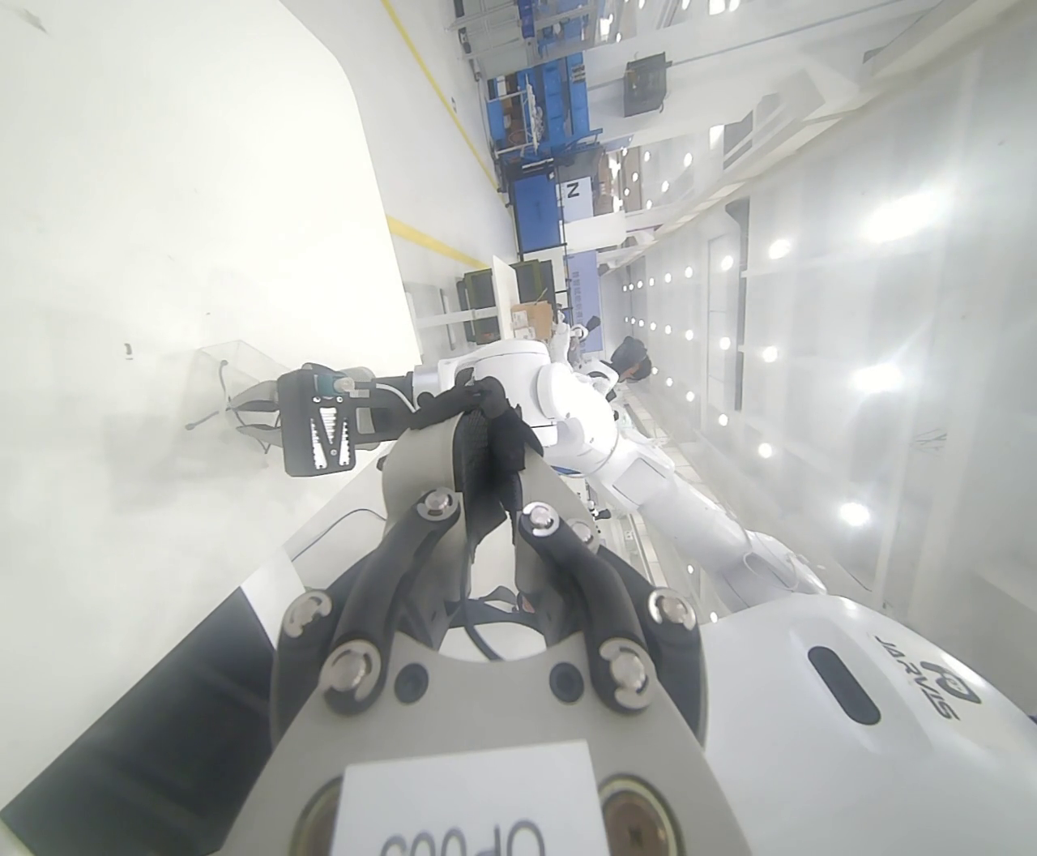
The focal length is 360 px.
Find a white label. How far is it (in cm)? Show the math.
Position in the image: (461, 811)
Edge pixels: (338, 798), (598, 798)
Size in the image = 598 − 338 = 260 px
Physical size ≈ 3.4 cm
Distance from the camera = focal length × physical size ÷ size in the image = 360 × 3.4 ÷ 260 = 4.7 cm
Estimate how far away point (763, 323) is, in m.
5.04
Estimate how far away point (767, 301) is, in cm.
495.8
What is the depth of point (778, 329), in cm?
483.7
